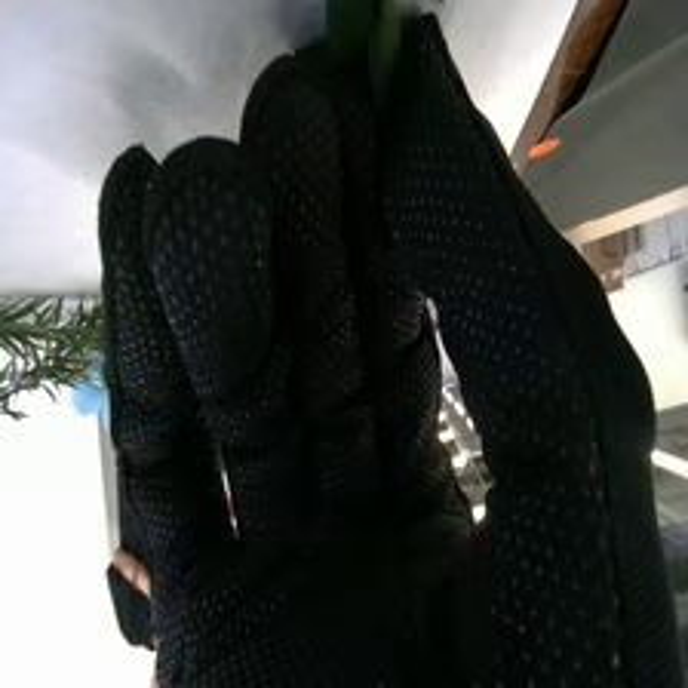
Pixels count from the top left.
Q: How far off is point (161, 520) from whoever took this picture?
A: about 3 inches
